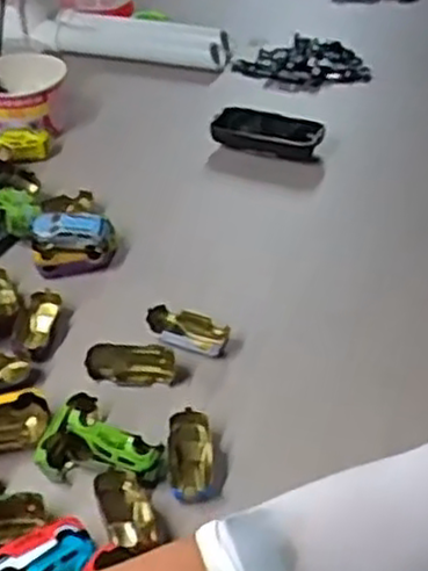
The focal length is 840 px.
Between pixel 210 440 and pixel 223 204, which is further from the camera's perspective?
pixel 223 204

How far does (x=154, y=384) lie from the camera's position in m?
0.60

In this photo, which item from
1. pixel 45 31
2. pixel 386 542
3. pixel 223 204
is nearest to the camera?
pixel 386 542

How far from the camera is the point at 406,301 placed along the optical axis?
27.42 inches

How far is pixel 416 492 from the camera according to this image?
402 mm

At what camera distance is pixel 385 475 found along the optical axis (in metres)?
0.41

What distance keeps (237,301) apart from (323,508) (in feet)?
1.08

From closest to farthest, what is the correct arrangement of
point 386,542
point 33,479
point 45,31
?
point 386,542 < point 33,479 < point 45,31

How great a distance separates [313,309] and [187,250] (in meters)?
0.12

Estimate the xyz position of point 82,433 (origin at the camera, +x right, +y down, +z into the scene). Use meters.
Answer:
(-0.082, 0.093, 0.519)

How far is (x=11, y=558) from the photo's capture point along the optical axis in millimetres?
455

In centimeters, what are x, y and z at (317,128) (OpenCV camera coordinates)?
(9.5, -14.6, 79.1)

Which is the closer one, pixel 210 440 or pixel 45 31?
pixel 210 440

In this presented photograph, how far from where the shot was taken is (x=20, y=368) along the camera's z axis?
606mm

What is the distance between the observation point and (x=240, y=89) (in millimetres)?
909

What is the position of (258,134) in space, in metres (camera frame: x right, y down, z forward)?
(0.041, -0.142, 0.797)

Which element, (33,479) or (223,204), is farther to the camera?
(223,204)

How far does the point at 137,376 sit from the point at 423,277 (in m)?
0.27

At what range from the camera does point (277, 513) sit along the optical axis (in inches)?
15.27

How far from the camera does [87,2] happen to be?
1.03 metres

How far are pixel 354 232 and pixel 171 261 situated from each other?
0.589 feet

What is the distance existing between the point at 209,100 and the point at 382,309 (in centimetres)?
33.5

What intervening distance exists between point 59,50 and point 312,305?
1.616 ft
